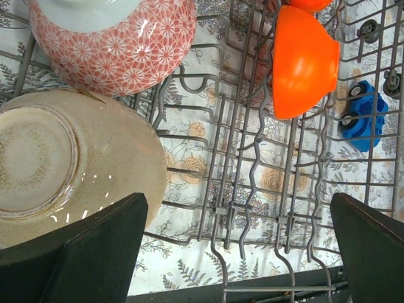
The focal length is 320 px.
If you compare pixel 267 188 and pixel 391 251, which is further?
pixel 267 188

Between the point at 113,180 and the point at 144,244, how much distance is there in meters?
0.122

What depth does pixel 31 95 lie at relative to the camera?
189mm

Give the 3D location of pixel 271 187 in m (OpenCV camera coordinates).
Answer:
(0.081, 0.041, 0.363)

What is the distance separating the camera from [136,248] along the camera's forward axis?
0.138 m

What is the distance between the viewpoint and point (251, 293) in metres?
0.349

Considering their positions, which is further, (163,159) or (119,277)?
(163,159)

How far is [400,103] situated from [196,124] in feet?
0.775

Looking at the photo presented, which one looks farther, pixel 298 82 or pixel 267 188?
pixel 267 188

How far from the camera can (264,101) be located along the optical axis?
30.3 centimetres

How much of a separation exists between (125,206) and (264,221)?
25.9cm

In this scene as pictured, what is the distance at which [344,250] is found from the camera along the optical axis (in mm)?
122

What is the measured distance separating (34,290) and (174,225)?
0.777 ft

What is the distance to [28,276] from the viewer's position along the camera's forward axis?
7.1 centimetres

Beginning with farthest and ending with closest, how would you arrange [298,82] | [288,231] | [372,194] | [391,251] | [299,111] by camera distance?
[372,194]
[288,231]
[299,111]
[298,82]
[391,251]

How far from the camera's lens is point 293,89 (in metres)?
0.279

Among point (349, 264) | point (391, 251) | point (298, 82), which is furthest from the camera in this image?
point (298, 82)

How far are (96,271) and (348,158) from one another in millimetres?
414

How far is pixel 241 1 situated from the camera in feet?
1.159

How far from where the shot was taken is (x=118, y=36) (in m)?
0.201

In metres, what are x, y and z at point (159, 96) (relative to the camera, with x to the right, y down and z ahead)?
(-0.037, -0.049, 0.293)

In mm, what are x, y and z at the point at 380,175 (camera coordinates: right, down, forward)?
(285, 39, 471)

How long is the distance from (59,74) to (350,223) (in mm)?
215
